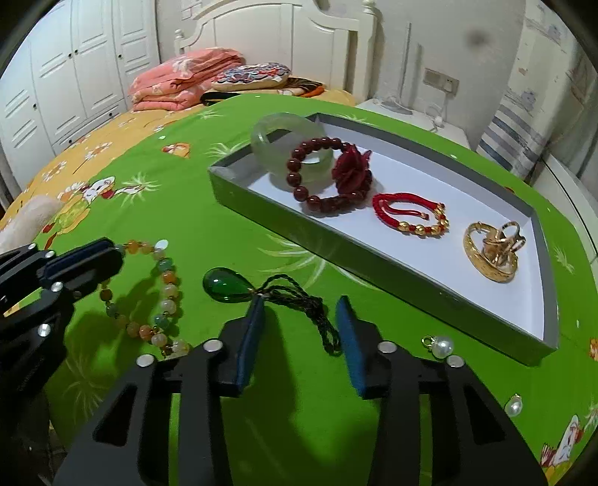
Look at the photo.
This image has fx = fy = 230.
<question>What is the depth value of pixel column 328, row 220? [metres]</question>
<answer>Depth: 0.170 metres.</answer>
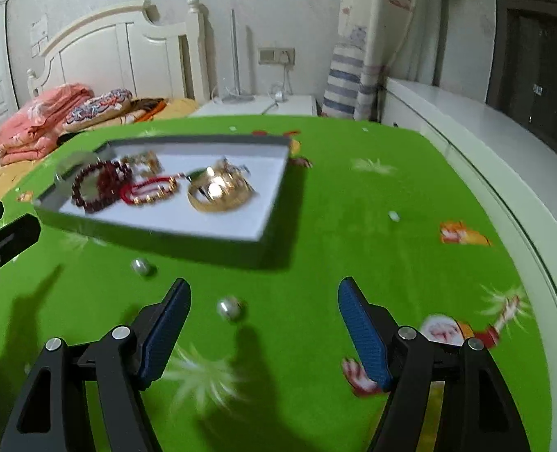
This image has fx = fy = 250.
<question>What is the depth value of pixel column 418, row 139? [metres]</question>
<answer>Depth: 0.376 metres.</answer>
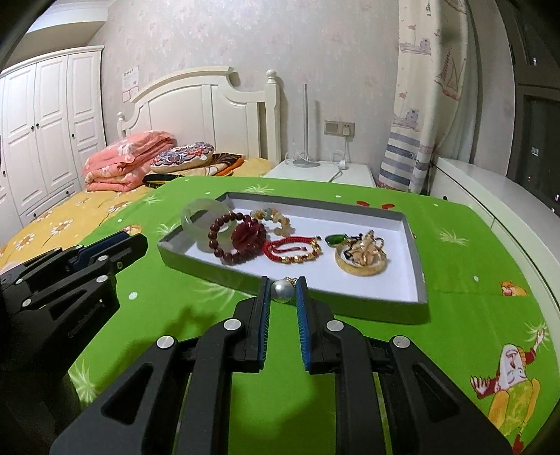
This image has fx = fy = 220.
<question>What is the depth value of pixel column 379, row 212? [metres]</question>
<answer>Depth: 0.288 metres.</answer>
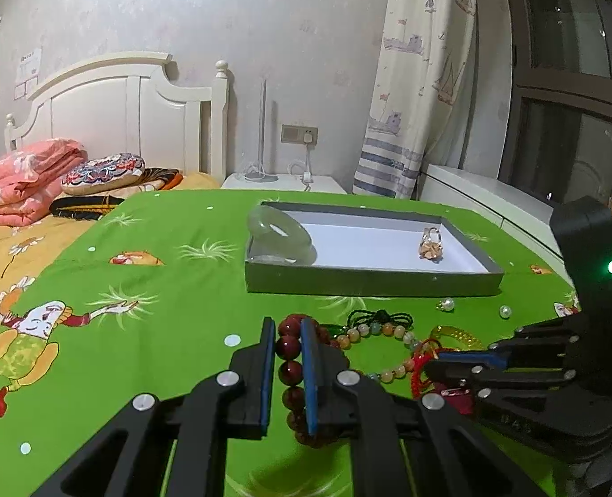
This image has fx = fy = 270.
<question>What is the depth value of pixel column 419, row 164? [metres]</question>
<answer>Depth: 0.826 metres.</answer>
